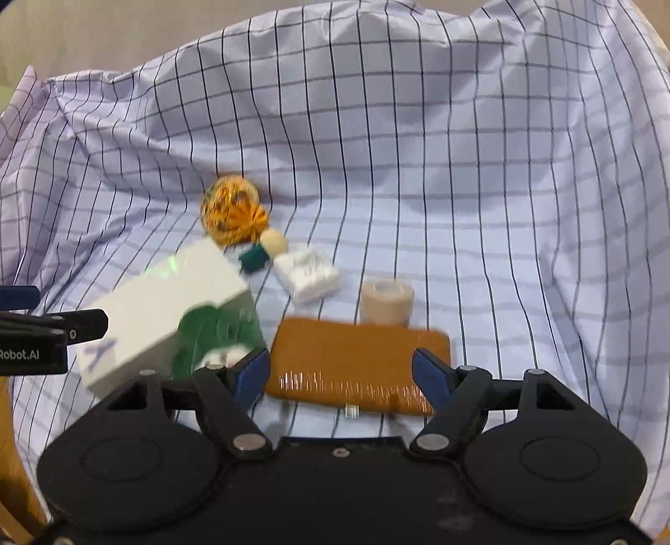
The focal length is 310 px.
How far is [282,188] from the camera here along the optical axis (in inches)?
15.87

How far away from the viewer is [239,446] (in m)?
0.052

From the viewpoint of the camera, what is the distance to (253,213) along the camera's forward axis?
36.6 centimetres

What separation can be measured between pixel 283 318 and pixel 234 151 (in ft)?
0.803

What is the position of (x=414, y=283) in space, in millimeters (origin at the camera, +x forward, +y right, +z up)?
(327, 75, -6)

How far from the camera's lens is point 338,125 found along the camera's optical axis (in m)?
0.349

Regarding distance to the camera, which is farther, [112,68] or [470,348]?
[112,68]

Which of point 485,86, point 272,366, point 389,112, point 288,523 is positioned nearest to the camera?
point 288,523

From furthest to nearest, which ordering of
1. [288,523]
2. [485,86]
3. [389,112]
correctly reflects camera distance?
[389,112] > [485,86] > [288,523]

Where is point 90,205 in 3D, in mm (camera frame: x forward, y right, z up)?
(373, -408, 116)

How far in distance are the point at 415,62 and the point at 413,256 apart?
0.229 metres

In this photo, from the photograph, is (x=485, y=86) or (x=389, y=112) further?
(x=389, y=112)

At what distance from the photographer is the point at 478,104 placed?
0.294 meters

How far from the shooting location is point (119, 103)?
342 mm

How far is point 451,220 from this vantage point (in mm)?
372

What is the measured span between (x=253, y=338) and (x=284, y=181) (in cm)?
23.8

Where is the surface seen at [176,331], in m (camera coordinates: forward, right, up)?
(0.229, -0.137, -0.044)

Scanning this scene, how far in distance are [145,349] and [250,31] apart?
0.370 meters

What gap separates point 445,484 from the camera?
4.5cm

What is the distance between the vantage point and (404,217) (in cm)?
38.9

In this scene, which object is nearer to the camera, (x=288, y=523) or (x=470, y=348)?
(x=288, y=523)

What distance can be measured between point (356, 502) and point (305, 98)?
0.385 metres

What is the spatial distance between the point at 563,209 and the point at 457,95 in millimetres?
183
